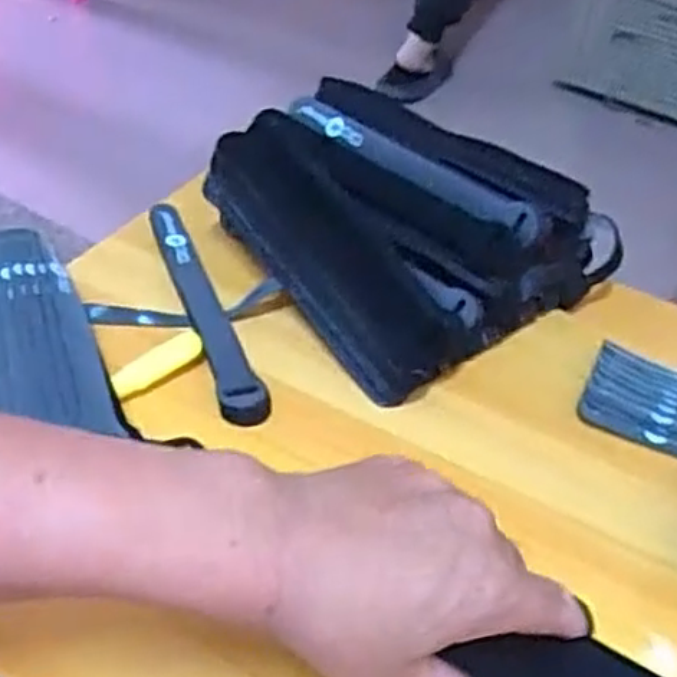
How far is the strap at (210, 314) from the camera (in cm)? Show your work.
Edges: (169, 204), (253, 426)
True span ~ 14.6 cm
Apparent span = sqrt((253 - 169)**2 + (426 - 204)**2) = 237 px
Focal length ~ 960 px
Depth = focal length * true span / apparent span = 960 * 14.6 / 237 = 59.1 cm
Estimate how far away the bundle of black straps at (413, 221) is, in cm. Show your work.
Edges: (321, 79), (529, 324)
True span ~ 20.3 cm
Apparent span = sqrt((529 - 321)**2 + (324 - 79)**2) = 321 px
Depth = focal length * true span / apparent span = 960 * 20.3 / 321 = 60.7 cm
